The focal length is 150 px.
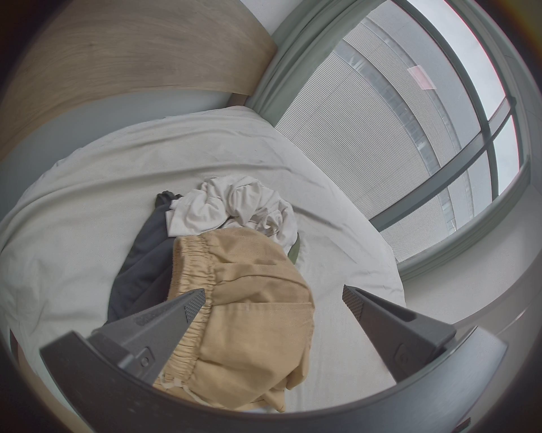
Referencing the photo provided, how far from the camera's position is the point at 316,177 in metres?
0.868

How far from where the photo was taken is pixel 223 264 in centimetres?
13.2

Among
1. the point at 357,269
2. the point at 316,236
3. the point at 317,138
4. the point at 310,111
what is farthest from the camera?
the point at 317,138

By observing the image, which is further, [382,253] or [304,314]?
[382,253]

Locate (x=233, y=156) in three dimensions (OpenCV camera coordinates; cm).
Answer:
(-12.4, -20.4, 46.6)

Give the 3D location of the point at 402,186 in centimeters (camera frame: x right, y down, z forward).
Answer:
(123.8, -28.2, 105.7)

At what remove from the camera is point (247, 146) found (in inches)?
22.18

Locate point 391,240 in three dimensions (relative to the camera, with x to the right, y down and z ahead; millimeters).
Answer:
(1330, 256, 1308)

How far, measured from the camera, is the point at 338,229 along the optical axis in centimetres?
64.3

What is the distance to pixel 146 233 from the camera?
18.8 cm

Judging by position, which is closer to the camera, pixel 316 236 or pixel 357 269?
pixel 316 236

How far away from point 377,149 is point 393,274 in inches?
40.40

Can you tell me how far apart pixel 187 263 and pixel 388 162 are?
57.41 inches

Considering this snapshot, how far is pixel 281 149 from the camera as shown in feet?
2.512

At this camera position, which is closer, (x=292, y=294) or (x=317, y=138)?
(x=292, y=294)

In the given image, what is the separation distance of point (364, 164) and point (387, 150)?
22.7cm

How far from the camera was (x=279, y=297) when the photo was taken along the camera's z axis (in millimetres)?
129

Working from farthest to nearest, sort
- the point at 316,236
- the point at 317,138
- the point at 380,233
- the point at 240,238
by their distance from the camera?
the point at 380,233, the point at 317,138, the point at 316,236, the point at 240,238

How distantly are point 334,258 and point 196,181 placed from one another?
1.684ft

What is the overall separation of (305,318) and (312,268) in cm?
30.0

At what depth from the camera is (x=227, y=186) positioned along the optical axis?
29.5 centimetres

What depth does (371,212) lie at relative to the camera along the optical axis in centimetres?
131.7

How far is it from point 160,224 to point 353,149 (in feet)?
4.199
